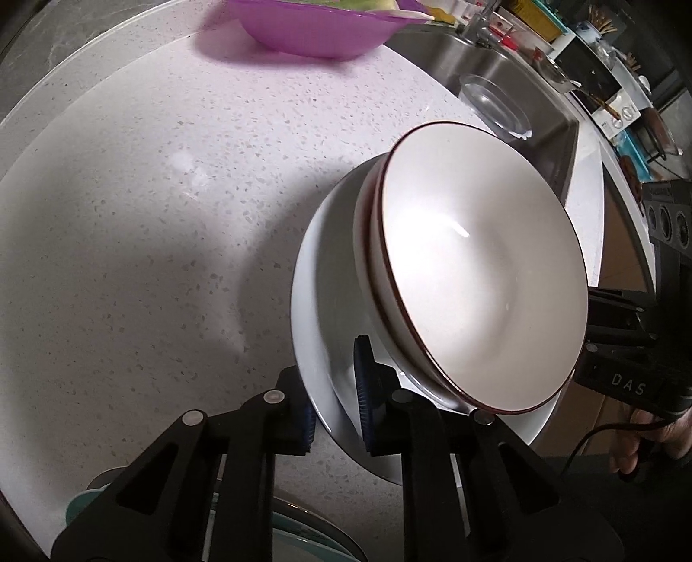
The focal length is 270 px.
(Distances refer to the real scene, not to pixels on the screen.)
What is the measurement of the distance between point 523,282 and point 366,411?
11.9 cm

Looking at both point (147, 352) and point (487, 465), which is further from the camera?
point (147, 352)

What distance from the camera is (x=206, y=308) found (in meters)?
0.114

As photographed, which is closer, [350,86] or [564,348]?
[564,348]

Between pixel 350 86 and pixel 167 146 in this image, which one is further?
pixel 350 86

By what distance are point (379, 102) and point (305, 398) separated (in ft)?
0.677

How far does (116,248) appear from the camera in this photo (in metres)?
0.105

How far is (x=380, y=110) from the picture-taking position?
6.66 inches

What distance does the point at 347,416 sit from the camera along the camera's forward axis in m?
0.086

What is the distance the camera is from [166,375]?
10.2 centimetres

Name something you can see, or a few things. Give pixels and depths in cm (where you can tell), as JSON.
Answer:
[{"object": "white plate", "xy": [320, 311]}, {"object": "speckled counter", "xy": [152, 194], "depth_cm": 11.5}]

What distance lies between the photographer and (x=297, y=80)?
0.159 metres

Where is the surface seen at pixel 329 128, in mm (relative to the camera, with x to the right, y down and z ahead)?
(-7, -102, 152)

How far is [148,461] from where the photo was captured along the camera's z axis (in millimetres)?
44

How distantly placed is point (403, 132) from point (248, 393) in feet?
0.638

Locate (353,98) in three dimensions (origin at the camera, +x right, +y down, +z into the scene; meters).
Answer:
(0.009, -0.140, 0.166)

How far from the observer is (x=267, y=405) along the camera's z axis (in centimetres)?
7.3

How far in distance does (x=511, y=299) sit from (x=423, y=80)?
9.03 inches
